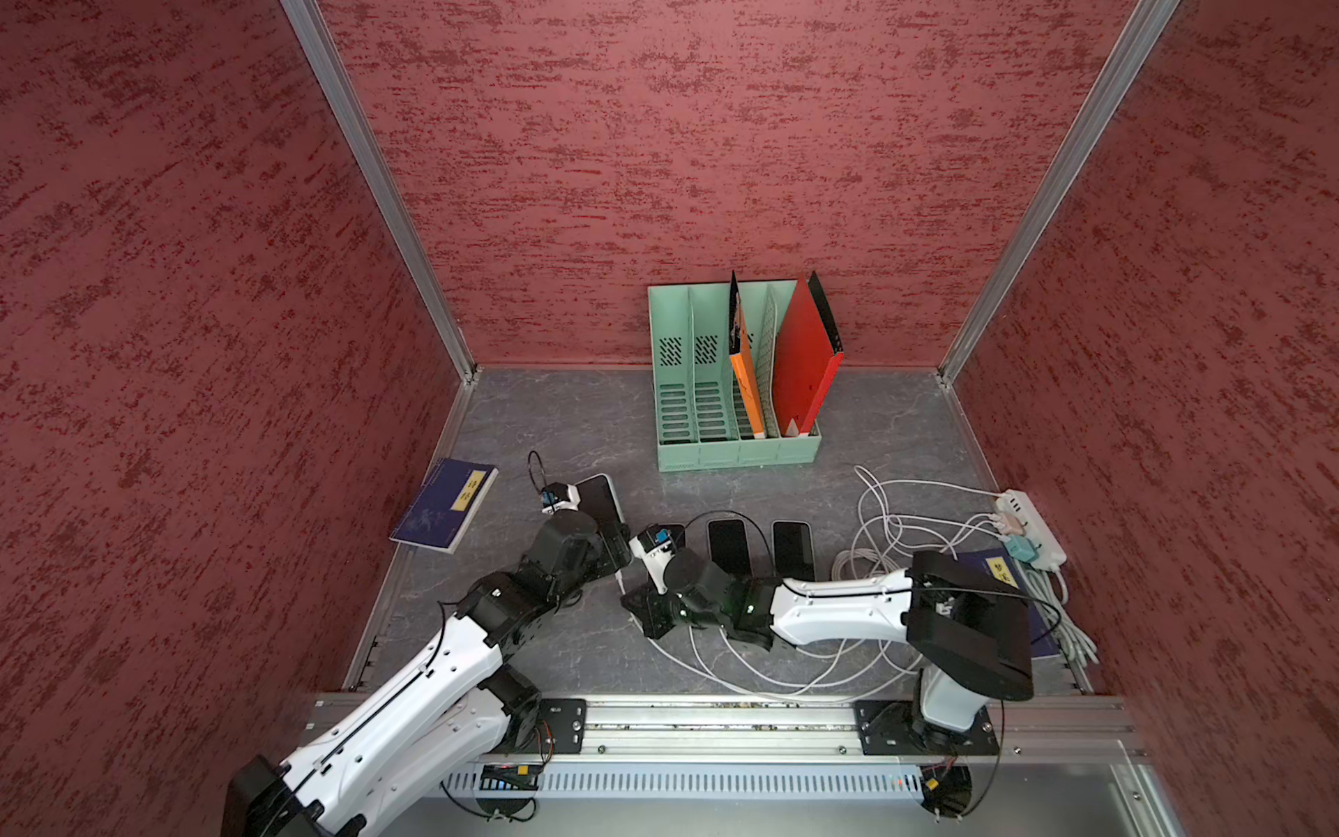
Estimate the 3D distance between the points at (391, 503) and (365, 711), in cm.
59.4
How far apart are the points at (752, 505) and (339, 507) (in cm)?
72.5
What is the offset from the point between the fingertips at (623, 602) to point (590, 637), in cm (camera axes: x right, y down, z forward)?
-6.0, 7.5, 4.7
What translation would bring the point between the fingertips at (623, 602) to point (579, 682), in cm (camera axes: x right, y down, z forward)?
-6.8, 12.6, 0.1
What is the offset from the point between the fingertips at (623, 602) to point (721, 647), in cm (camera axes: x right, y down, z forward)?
15.8, 8.7, 3.7
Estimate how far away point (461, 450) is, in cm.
107.8
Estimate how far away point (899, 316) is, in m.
1.154
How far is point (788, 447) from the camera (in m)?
1.020
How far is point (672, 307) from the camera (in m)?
1.042
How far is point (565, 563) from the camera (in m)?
0.597
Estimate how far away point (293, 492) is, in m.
0.721
